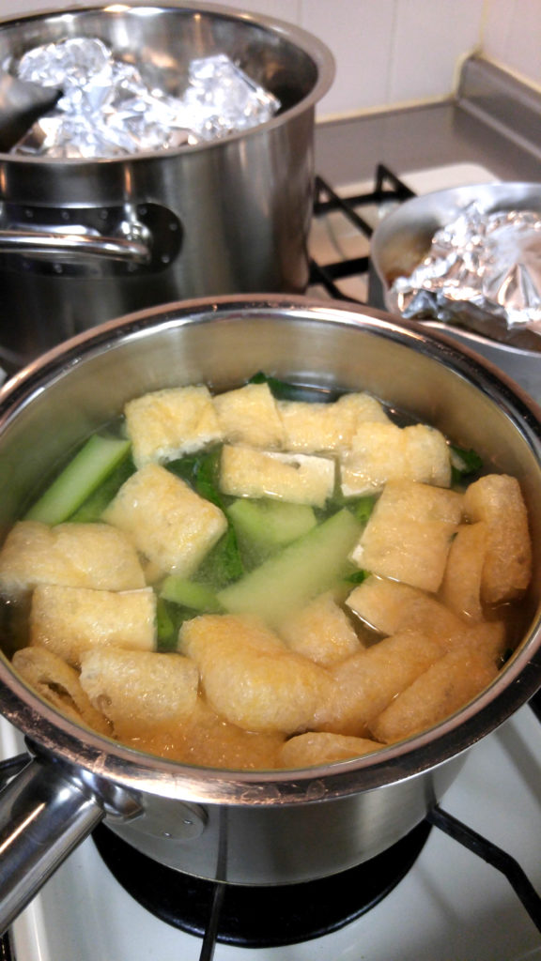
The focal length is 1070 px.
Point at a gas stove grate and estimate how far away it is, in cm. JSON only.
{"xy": [358, 222], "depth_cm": 55.4}
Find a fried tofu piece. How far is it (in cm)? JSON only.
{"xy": [423, 616], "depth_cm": 36.0}
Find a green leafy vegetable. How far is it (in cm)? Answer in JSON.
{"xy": [297, 571], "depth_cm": 38.7}
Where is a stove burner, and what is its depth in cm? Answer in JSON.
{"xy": [260, 903], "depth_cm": 35.2}
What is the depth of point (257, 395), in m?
0.42
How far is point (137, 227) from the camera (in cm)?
41.5
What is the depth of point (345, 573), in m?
0.39
